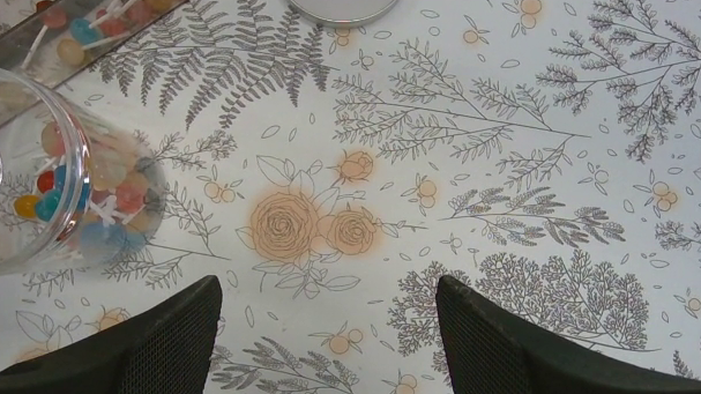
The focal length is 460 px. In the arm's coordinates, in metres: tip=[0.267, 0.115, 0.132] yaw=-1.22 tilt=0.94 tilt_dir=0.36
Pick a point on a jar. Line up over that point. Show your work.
Jar: pixel (79, 197)
Going straight down, the gripper lands at: (332, 273)
Offset right in the image: about -0.103 m
Offset up in the image: about 0.033 m
Image right, in the arm's axes = (cos(yaw), sin(yaw)) = (cos(-1.22), sin(-1.22)) = (0.344, -0.939)
Image up, in the arm's axes = (-sin(yaw), cos(yaw)) = (0.939, 0.344)
Move = offset right * image right + offset up * image up = -0.103 * (0.344, -0.939) + 0.033 * (0.939, 0.344) = (-0.004, 0.108) m
Goal = tip + move = (0.267, 0.115) + (-0.004, 0.108) = (0.263, 0.223) m
Length of the move = sqrt((-0.004)^2 + 0.108^2) = 0.108 m
Already lined up (within 0.02 m)? 0.108 >= 0.02, so no
